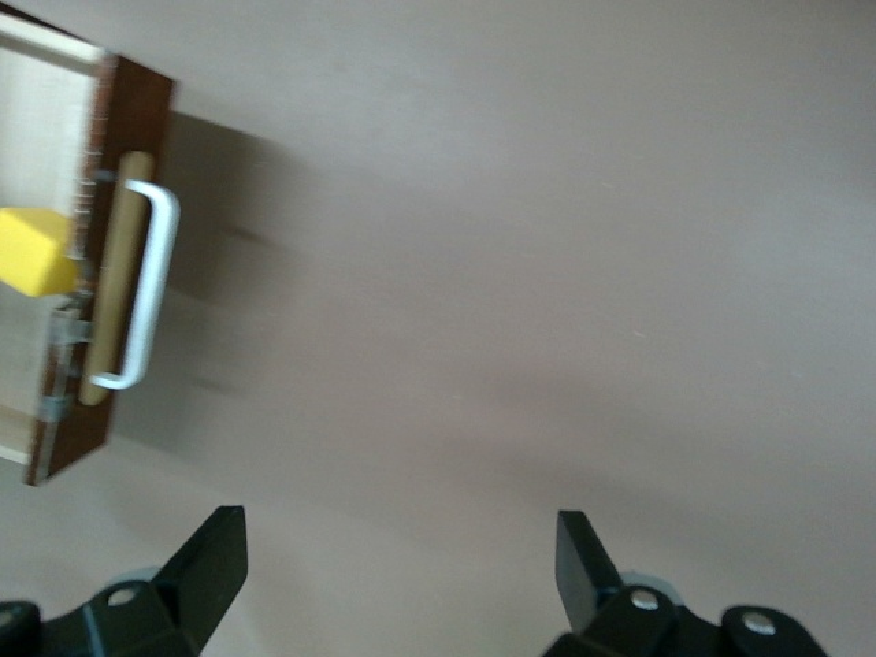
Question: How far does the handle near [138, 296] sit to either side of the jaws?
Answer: left: 0.218 meters

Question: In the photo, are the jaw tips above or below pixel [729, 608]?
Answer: above

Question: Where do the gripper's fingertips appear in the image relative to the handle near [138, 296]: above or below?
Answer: below

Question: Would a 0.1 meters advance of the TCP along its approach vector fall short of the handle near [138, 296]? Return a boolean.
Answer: true

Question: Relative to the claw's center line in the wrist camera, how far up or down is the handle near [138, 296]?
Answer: up: 0.058 meters

